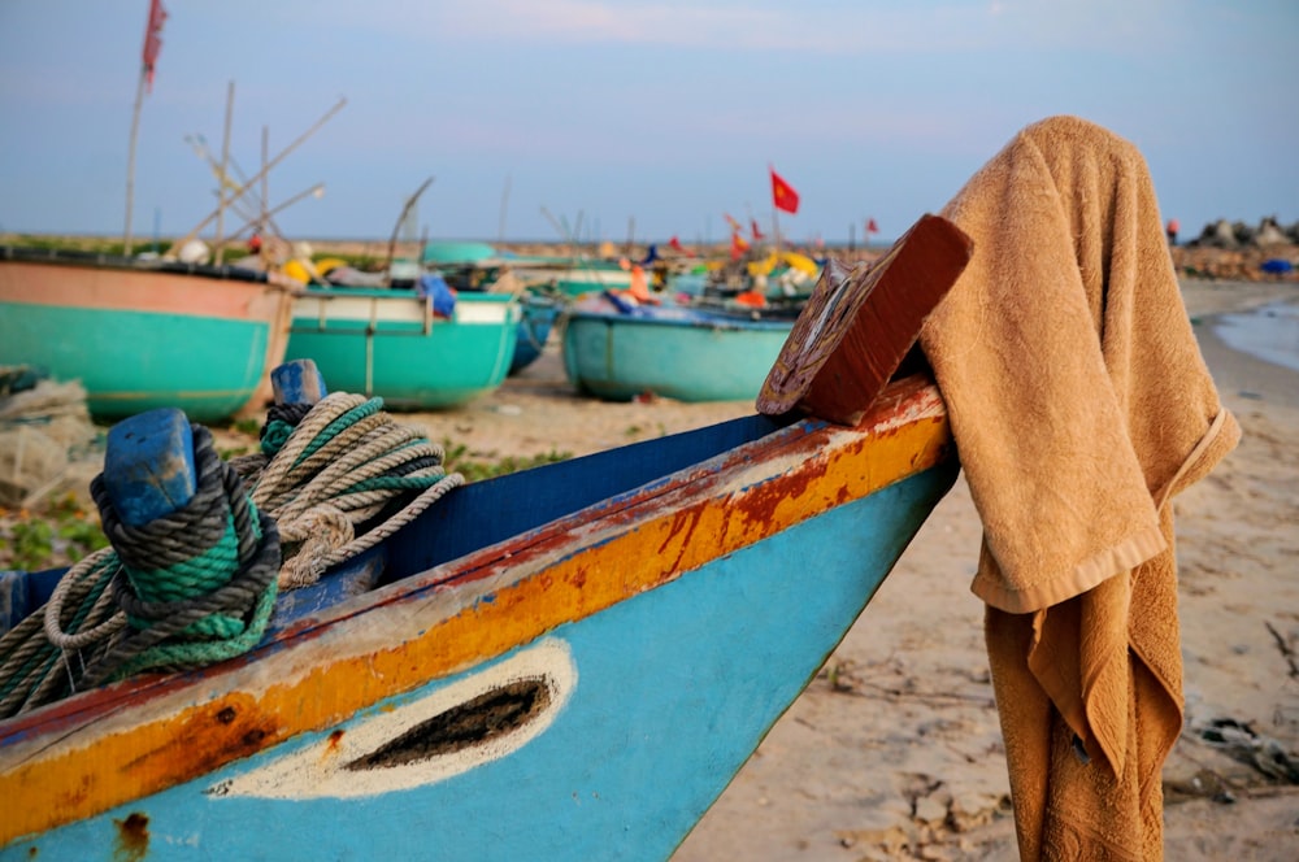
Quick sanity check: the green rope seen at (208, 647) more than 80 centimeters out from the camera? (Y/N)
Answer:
Y
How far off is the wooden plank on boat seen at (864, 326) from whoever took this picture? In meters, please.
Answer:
1.82 meters
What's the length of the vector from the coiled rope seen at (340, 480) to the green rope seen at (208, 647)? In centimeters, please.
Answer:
57 centimeters
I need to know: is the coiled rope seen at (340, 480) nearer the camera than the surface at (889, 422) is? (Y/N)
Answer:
N
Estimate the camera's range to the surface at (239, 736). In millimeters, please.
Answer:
1638 millimeters
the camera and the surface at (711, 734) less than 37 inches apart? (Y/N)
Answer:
N
